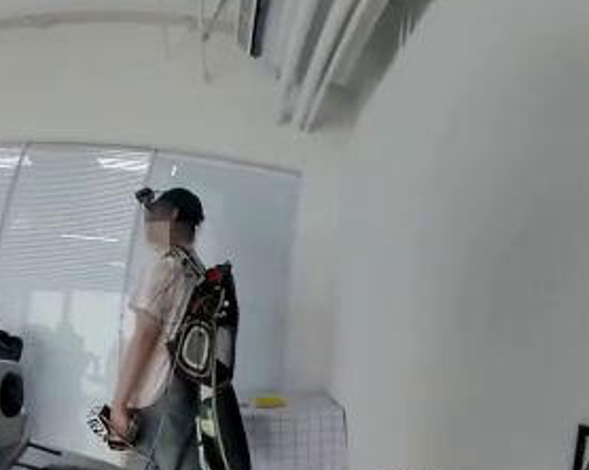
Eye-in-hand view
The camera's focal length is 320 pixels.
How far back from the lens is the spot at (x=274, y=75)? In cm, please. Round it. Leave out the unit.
308

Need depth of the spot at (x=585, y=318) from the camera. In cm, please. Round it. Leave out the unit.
34

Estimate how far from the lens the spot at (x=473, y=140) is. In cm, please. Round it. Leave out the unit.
81

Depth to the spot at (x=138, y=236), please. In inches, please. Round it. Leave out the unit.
99

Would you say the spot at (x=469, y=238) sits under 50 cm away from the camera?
No

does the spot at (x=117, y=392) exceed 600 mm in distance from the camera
Yes

